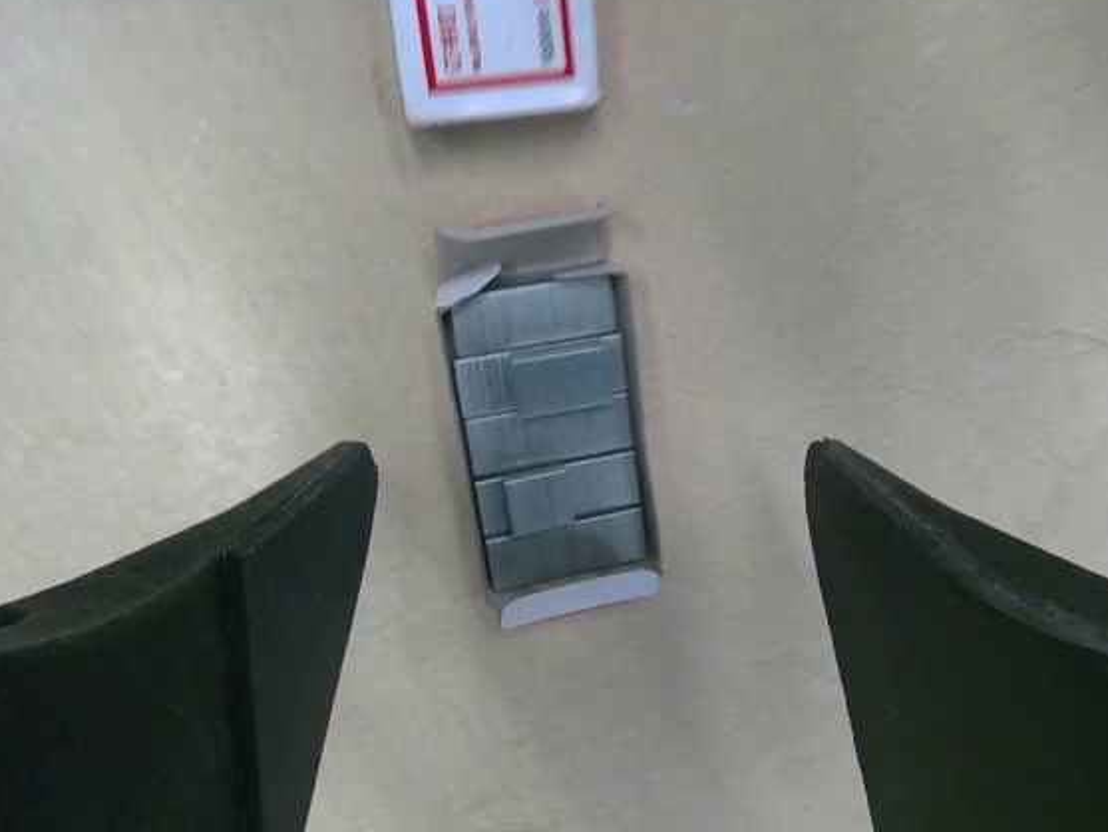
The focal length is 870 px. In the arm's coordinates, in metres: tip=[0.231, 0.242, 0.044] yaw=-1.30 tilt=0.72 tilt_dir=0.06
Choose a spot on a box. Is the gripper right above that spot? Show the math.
Box: at (530, 299)
Where the gripper would land: (561, 412)
Error right in the image ≈ -0.006 m
Error up in the image ≈ 0.023 m
Image right, in the arm's axes = (cos(yaw), sin(yaw)) = (cos(-1.30), sin(-1.30)) = (0.267, -0.964)
Image up, in the arm's axes = (-sin(yaw), cos(yaw)) = (0.964, 0.267)
Move = error right · image right + error up · image up = -0.006 · (0.267, -0.964) + 0.023 · (0.964, 0.267) = (0.021, 0.012) m
New position = tip + move = (0.231, 0.242) + (0.021, 0.012) = (0.252, 0.254) m
Distance to move = √(0.021² + 0.012²) = 0.024 m
Lined up (within 0.02 m)? 0.024 ≥ 0.02, so no
